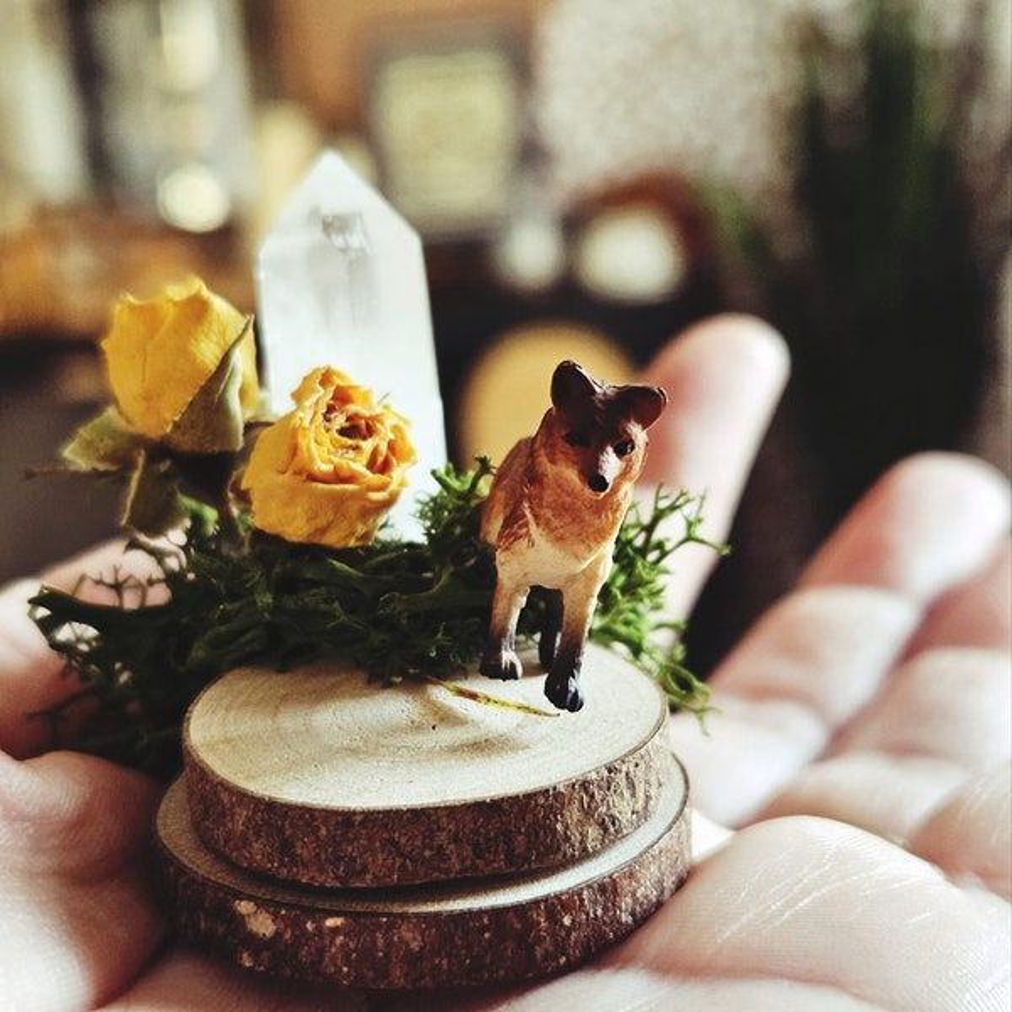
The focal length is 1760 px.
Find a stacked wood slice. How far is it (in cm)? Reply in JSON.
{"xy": [420, 825], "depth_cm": 12.2}
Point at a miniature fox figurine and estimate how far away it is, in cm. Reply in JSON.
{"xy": [564, 520], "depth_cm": 12.6}
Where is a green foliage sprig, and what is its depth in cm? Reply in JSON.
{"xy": [329, 616], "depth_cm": 13.9}
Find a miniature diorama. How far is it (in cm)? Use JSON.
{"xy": [376, 633], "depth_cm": 13.8}
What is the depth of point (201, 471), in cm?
14.3
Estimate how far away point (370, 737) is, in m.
0.13
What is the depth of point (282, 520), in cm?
13.5
